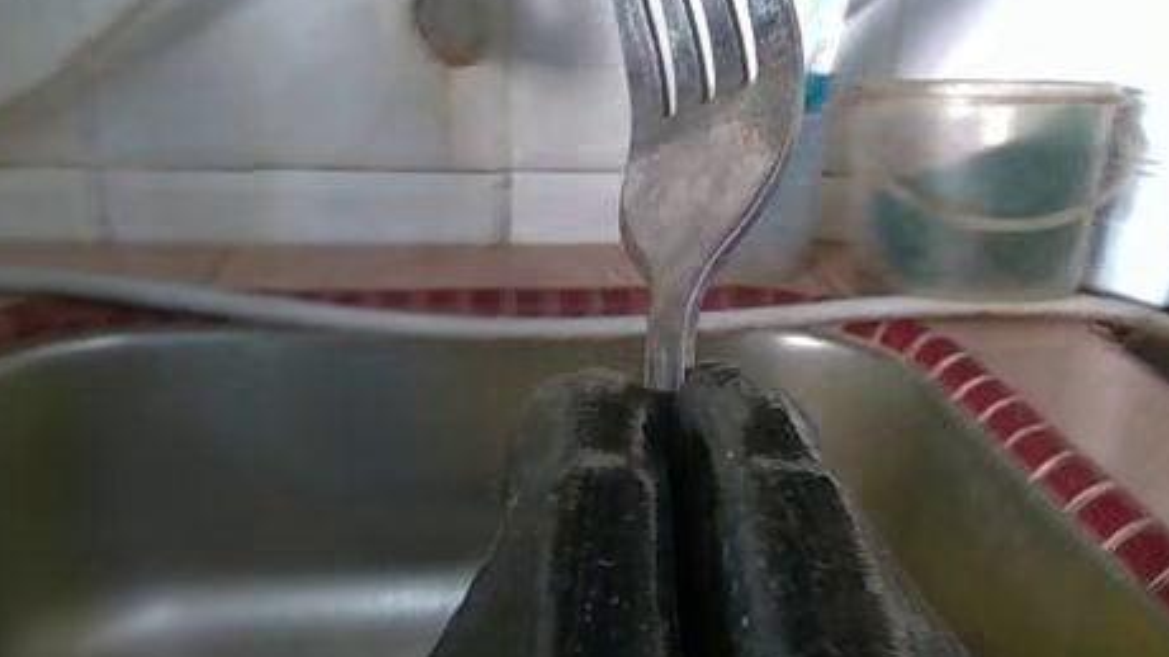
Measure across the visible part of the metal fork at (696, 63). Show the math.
Actual span ≈ 2.1 cm
Edges: (627, 71), (801, 52)
Span in the image = √((801 - 627)² + (71 - 52)²) = 175 px
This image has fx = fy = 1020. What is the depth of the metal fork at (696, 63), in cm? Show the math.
Distance = focal length × actual span / span in the image = 1020 × 2.1 / 175 = 12.2 cm
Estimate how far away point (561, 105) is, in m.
0.497
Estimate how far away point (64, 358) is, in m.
0.410
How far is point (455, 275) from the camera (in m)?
0.473
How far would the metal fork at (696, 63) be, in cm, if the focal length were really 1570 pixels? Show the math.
Distance = focal length × actual span / span in the image = 1570 × 2.1 / 175 = 18.8 cm
